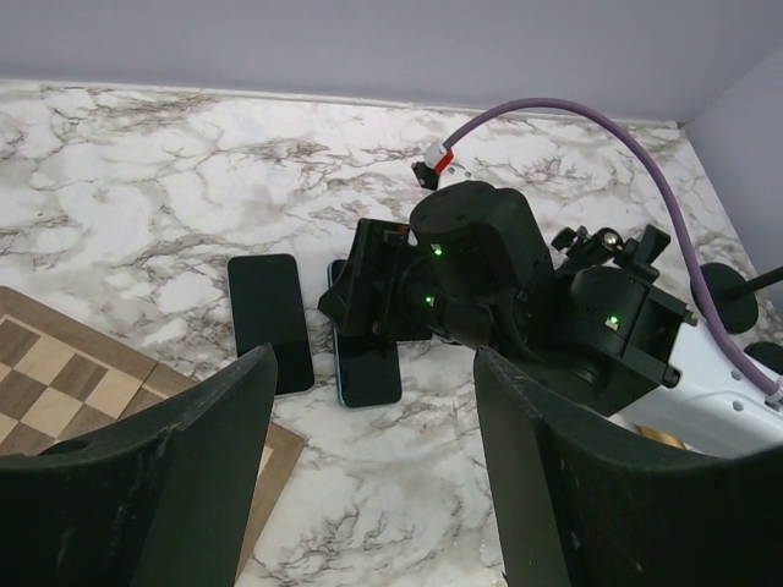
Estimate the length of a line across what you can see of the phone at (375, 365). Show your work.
True size ≈ 6.6 cm
Edges: (335, 369), (398, 363)
Size in pixels = √((398 - 335)² + (369 - 363)²) = 63 px
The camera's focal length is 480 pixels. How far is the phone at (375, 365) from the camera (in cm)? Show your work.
Depth = focal length · true size / size in pixels = 480 · 6.6 / 63 = 50.3 cm
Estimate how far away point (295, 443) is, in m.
0.419
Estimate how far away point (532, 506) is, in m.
0.088
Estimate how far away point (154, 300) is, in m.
0.451
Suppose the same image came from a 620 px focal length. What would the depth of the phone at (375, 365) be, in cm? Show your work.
Depth = focal length · true size / size in pixels = 620 · 6.6 / 63 = 65.0 cm
